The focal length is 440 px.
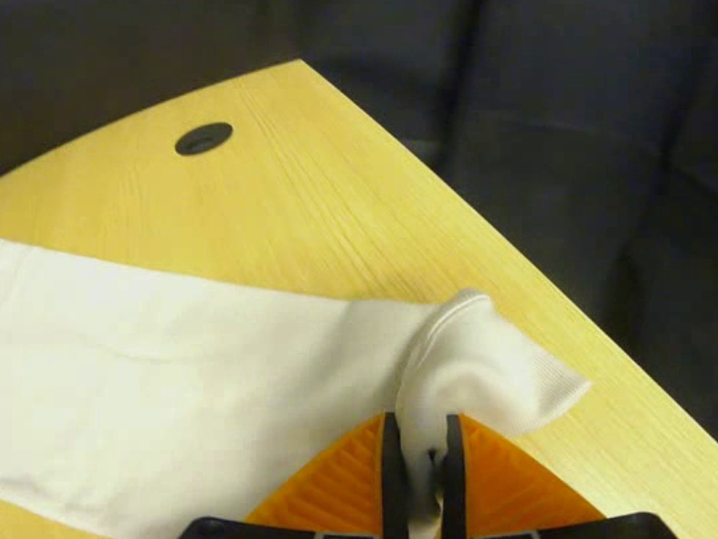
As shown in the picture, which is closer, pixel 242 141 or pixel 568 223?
pixel 242 141

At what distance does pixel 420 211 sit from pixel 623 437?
0.196m

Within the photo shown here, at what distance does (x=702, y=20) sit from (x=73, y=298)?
611 millimetres

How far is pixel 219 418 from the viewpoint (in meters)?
0.177

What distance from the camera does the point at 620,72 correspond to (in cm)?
34.7

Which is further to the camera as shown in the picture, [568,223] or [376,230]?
[568,223]

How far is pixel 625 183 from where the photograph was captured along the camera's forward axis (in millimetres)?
430

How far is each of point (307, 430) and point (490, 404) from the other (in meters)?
0.078

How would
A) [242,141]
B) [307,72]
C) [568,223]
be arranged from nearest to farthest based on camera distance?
[242,141] < [307,72] < [568,223]

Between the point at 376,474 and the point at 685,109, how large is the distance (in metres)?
0.476

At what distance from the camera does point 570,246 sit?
54.1 cm

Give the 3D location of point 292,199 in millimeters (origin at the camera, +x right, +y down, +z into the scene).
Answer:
(-46, -53, 288)

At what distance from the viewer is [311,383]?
7.36 inches

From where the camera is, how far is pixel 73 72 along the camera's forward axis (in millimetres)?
333

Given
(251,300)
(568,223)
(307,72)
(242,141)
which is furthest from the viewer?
(568,223)

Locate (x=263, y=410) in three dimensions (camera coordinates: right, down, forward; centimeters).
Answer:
(-4.4, 7.2, 17.9)

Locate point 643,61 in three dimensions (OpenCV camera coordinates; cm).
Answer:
(29.2, -24.5, 32.3)

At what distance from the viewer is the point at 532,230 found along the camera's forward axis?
1.829 feet

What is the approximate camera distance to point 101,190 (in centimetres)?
31.6

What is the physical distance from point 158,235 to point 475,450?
249mm

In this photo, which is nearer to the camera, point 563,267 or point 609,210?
point 609,210

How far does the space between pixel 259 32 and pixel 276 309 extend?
0.386m

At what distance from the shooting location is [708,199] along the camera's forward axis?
13.50 inches
